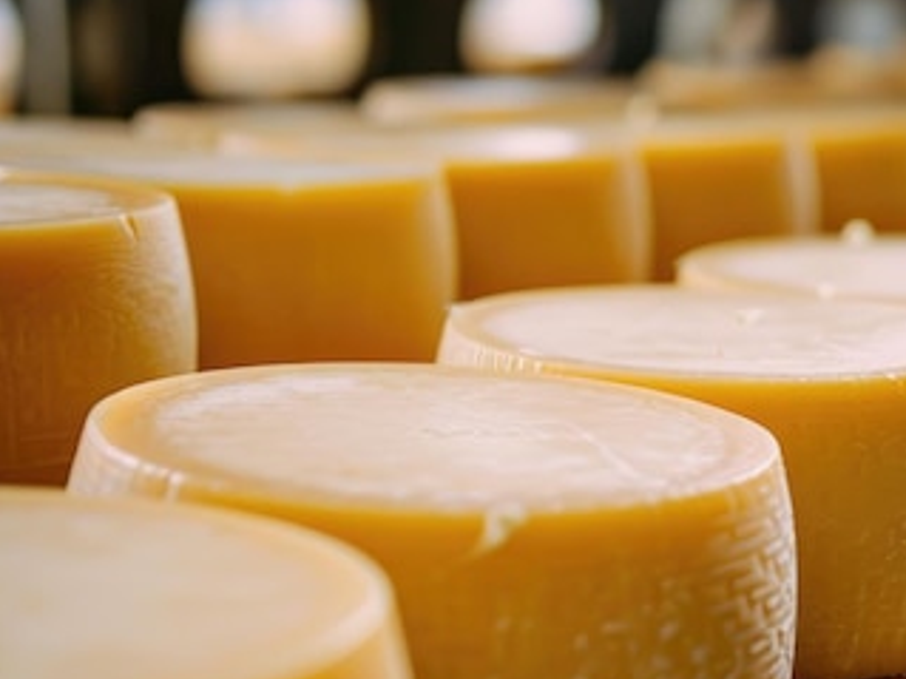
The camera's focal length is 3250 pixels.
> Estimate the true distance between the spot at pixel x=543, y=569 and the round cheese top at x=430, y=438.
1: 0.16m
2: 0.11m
2
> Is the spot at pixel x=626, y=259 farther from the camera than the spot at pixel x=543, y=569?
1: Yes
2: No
1
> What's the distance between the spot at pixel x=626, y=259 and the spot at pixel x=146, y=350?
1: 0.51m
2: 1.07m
1
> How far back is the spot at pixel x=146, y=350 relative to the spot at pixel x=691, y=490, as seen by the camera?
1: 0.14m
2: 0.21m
2
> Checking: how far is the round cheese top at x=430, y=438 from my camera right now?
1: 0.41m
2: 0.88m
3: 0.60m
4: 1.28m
4
